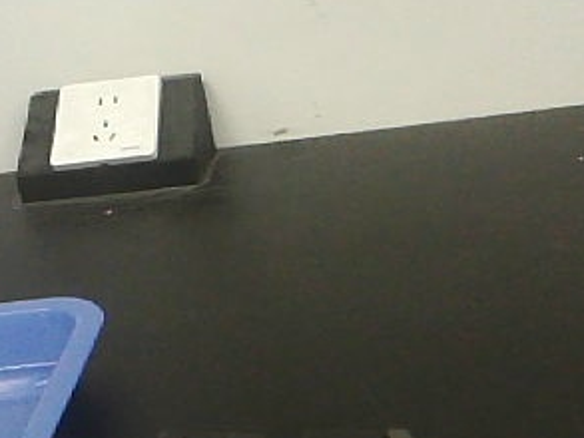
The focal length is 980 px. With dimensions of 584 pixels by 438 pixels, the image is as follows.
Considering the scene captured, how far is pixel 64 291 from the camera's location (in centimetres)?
61.4

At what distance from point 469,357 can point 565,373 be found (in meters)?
0.046

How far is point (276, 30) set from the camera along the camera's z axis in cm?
81.9

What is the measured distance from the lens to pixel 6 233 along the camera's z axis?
2.386ft

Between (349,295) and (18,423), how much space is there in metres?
0.190

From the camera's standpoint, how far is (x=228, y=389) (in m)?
0.476

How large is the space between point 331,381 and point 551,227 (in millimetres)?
200

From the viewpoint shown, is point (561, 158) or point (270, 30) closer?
point (561, 158)

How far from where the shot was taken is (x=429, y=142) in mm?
784

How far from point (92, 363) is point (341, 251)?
17.4 centimetres

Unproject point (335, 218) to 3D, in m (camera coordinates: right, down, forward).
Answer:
(0.030, 0.000, 0.664)

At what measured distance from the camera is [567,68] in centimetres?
81.4

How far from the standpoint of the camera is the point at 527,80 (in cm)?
82.0

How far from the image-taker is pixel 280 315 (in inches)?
21.28

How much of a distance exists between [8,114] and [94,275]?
28.9 centimetres

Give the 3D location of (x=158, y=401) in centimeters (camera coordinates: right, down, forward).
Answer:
(-6.5, 8.9, 47.4)

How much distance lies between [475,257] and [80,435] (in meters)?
0.250

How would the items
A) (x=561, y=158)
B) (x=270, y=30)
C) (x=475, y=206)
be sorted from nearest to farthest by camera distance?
(x=475, y=206)
(x=561, y=158)
(x=270, y=30)

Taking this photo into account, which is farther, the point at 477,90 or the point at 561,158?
the point at 477,90

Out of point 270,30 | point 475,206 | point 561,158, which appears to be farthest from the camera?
point 270,30

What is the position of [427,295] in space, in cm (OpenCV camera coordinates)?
(7.4, 4.2, 53.8)

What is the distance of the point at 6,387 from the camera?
1.668ft
